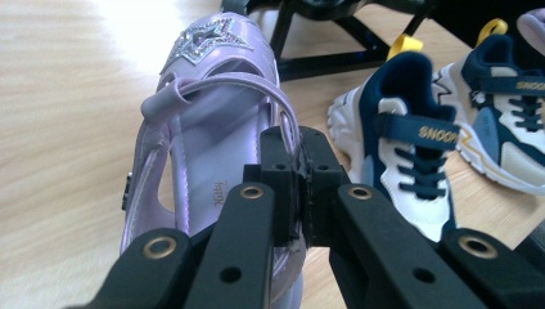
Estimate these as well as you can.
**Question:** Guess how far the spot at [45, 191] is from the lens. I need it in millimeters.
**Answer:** 196 millimeters

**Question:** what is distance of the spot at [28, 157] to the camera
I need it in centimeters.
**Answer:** 20.7 centimeters

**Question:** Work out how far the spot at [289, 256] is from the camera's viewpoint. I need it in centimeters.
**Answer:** 9.5 centimeters

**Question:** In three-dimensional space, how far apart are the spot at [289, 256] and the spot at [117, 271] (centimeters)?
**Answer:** 5.7 centimeters

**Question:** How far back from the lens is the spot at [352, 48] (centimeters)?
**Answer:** 45.6 centimeters

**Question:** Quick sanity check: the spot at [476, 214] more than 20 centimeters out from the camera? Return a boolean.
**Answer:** true

